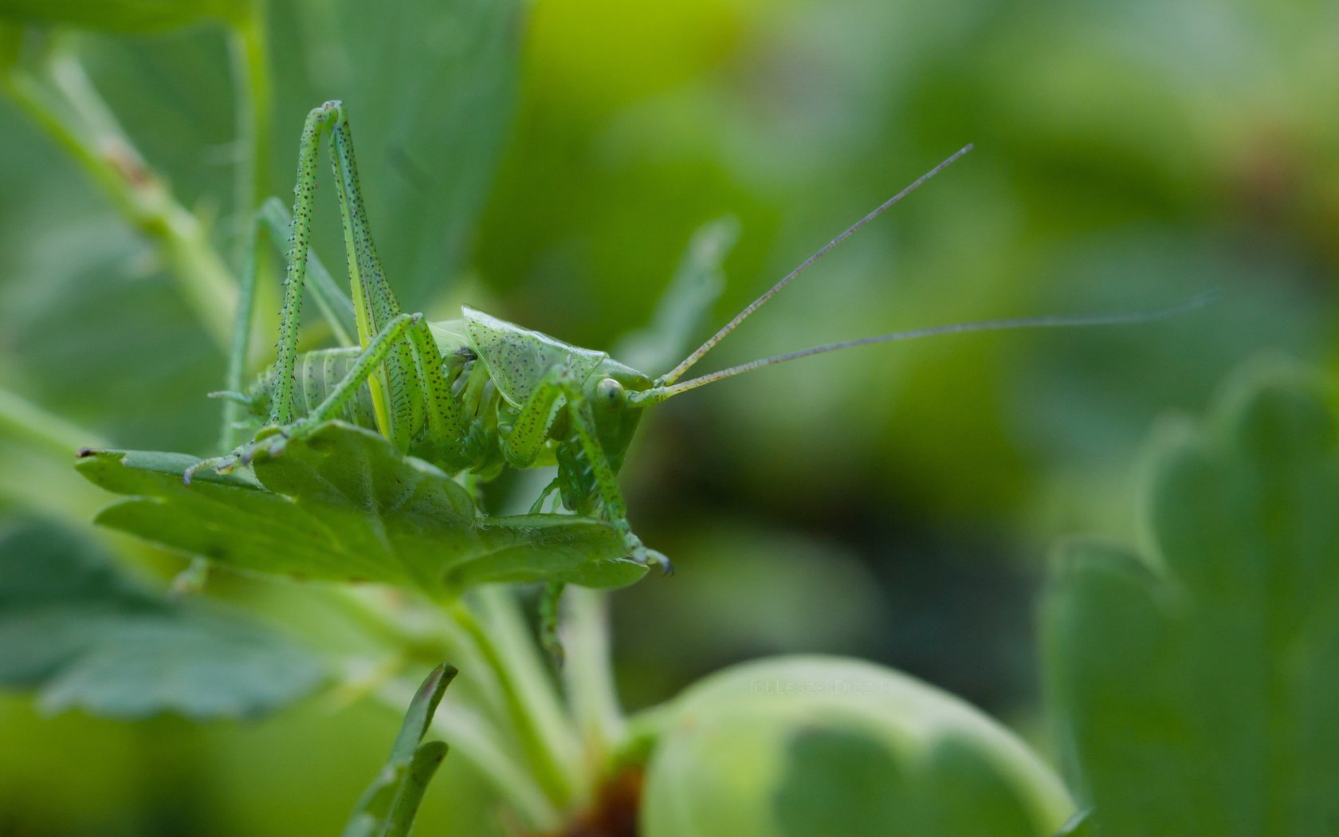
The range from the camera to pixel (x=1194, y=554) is 0.052 m.
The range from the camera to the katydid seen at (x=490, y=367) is 0.062 m.
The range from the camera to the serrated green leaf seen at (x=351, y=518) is 0.048 m.
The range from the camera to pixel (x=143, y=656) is 0.062 m.
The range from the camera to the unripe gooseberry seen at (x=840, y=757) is 0.049 m.
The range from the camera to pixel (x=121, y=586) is 0.066 m.
